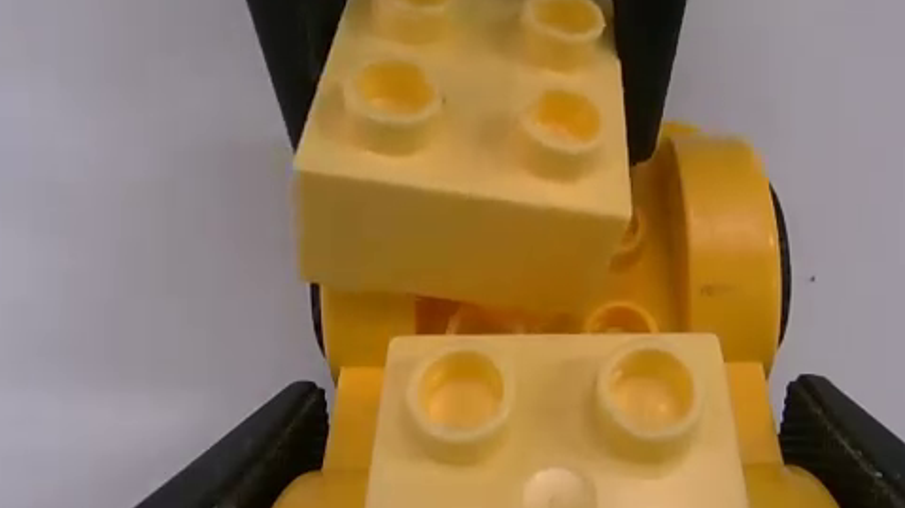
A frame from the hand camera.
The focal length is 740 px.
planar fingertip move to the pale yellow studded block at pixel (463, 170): 1.0 cm left, 3.8 cm up
